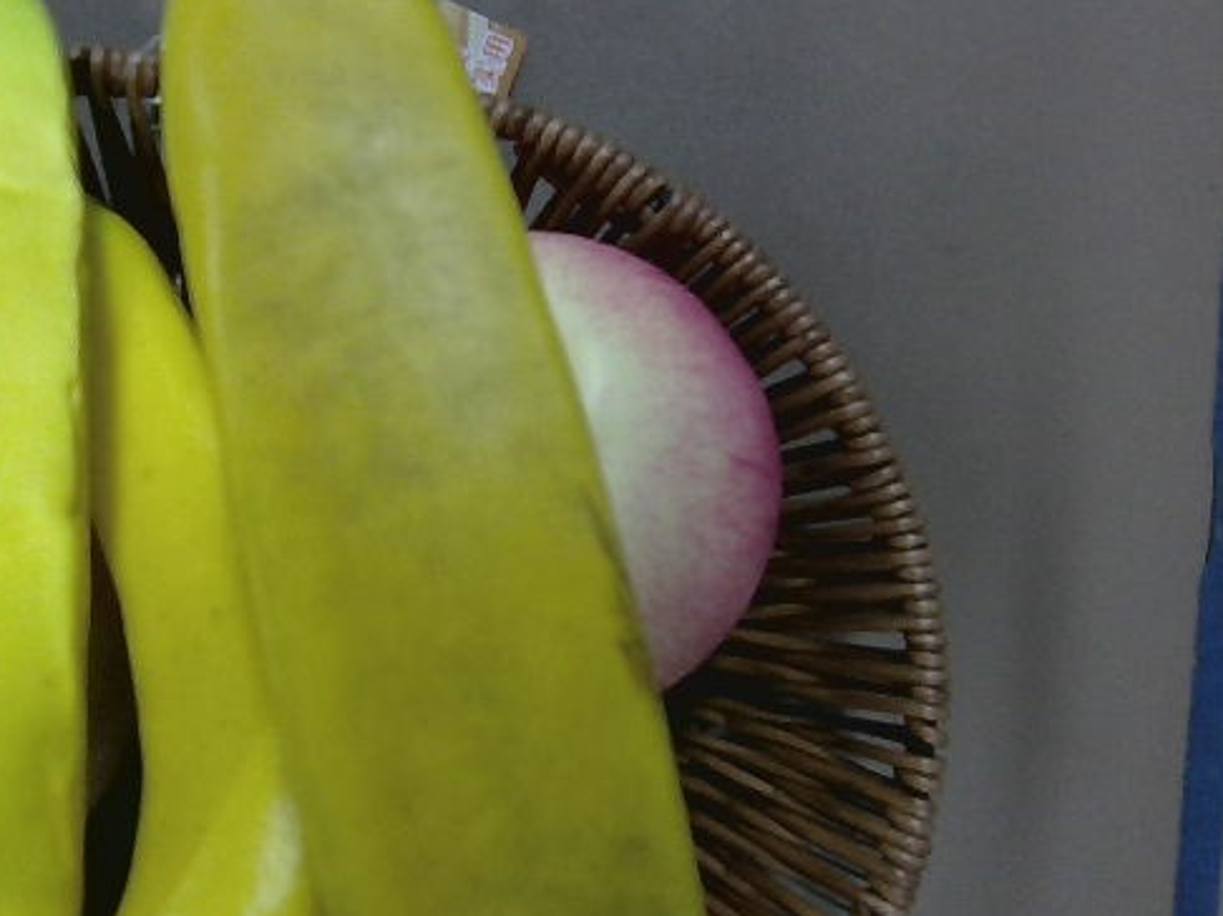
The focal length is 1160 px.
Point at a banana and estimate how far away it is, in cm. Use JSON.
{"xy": [466, 713], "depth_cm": 12.6}
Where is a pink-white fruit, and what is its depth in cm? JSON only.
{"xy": [675, 403], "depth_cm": 17.2}
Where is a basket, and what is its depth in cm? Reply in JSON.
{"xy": [809, 731], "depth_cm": 22.8}
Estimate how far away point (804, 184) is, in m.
0.249
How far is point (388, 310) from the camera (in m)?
0.129
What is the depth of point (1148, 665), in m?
0.252
